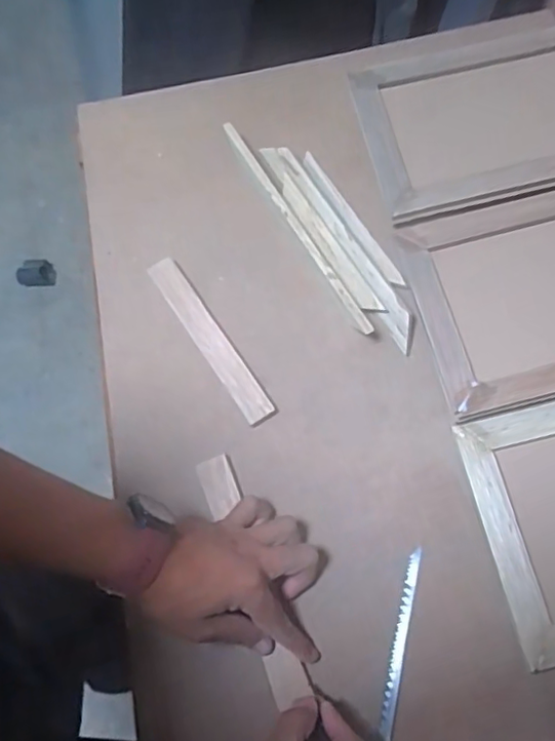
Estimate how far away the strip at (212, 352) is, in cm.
59.2
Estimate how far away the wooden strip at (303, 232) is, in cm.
61.8
